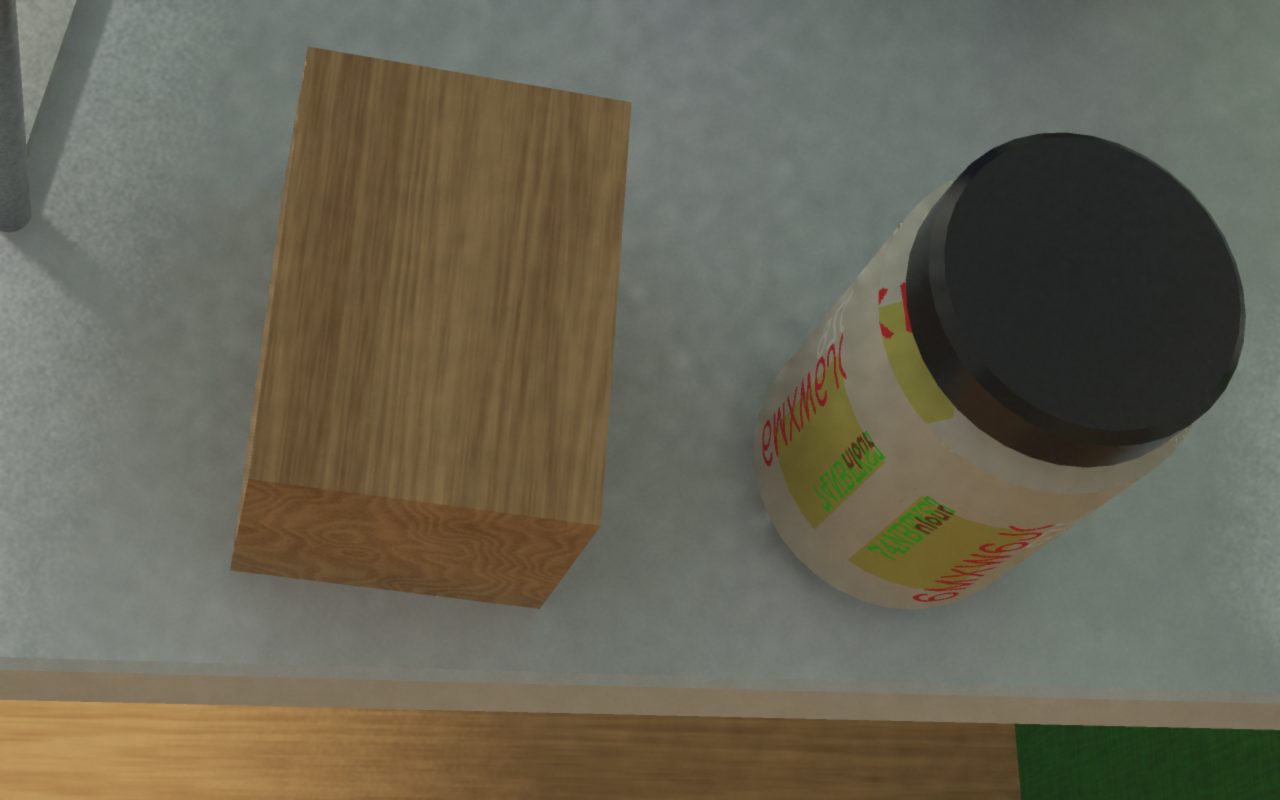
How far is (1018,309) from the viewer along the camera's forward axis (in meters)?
0.351

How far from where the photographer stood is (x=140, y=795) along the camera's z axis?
1.264 metres

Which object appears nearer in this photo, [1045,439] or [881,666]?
[1045,439]

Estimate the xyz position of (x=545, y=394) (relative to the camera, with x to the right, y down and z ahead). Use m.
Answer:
(-0.017, -0.001, 0.377)

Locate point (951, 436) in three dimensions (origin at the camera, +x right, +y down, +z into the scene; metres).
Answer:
(0.053, 0.006, 0.362)

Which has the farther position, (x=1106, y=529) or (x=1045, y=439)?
(x=1106, y=529)

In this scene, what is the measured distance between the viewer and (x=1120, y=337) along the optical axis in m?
0.354

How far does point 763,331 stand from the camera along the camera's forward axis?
1.495 ft

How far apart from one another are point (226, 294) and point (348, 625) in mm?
73

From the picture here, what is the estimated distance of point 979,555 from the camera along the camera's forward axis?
1.308 feet

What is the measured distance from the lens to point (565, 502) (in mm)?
371

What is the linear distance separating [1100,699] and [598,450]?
13.7 cm

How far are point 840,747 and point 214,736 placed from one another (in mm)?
397

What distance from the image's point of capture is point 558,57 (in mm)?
467

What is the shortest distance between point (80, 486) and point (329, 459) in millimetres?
72

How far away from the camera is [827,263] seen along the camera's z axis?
0.465 m
